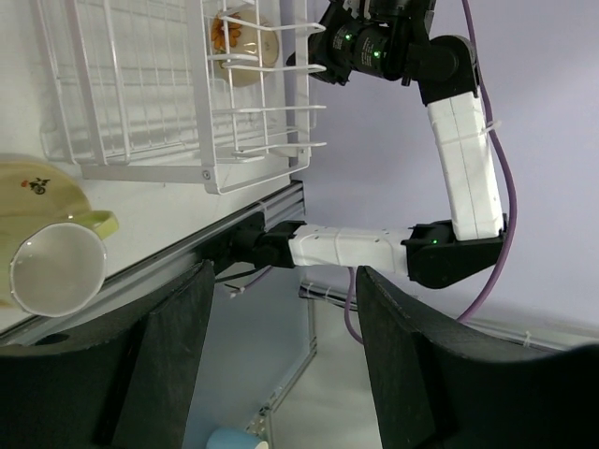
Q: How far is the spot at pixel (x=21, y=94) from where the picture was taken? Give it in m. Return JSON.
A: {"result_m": 0.371}
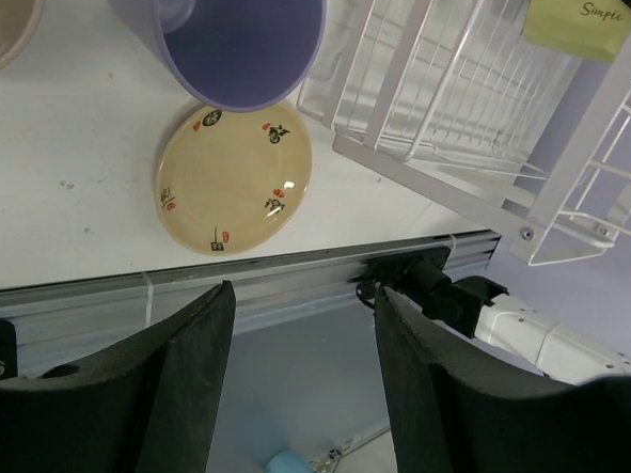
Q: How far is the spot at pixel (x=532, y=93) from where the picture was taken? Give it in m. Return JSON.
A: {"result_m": 0.634}
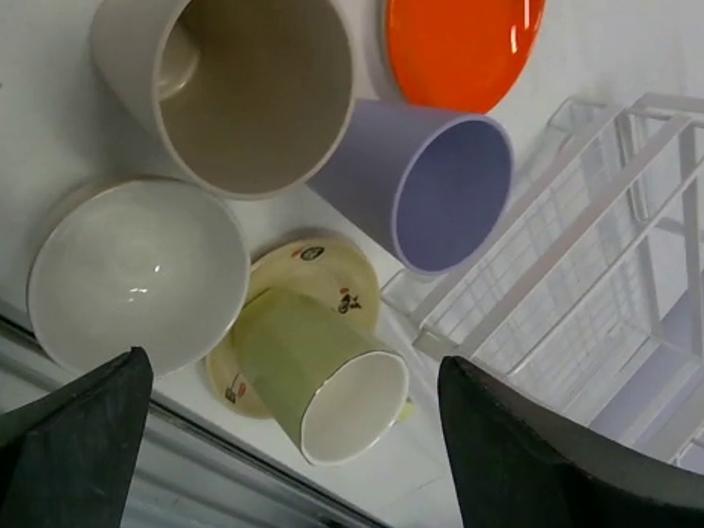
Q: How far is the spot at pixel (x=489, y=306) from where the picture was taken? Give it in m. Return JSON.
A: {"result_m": 0.603}
